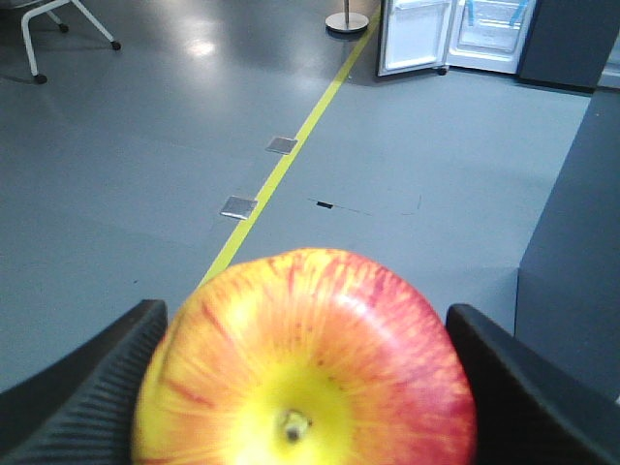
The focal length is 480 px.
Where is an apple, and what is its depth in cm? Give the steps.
Pixel: (306, 357)
Edges: (153, 356), (456, 356)
Apparent size = 456 − 153 = 303 px
Actual size ≈ 6.1 cm
Depth = focal length × actual size ÷ apparent size = 480 × 6.1 ÷ 303 = 9.7 cm
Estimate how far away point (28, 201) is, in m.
1.95
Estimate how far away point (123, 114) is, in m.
2.39
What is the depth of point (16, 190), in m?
2.01
